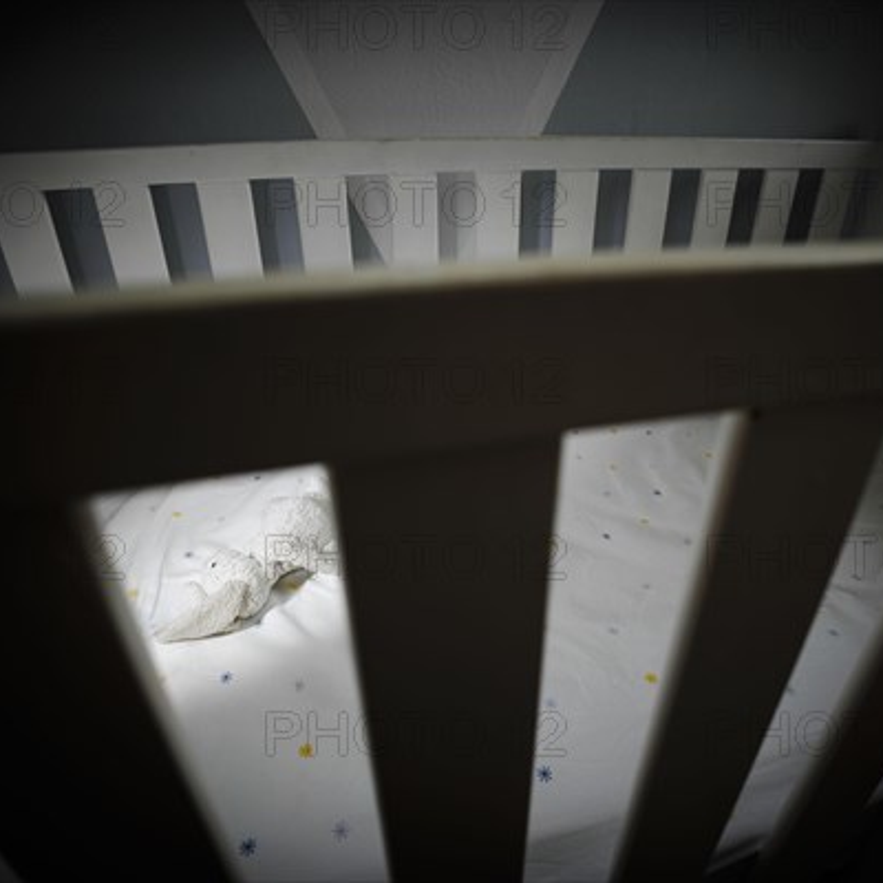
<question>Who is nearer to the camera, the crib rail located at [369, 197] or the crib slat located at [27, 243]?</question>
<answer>The crib slat</answer>
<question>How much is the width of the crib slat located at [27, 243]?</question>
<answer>67 mm</answer>
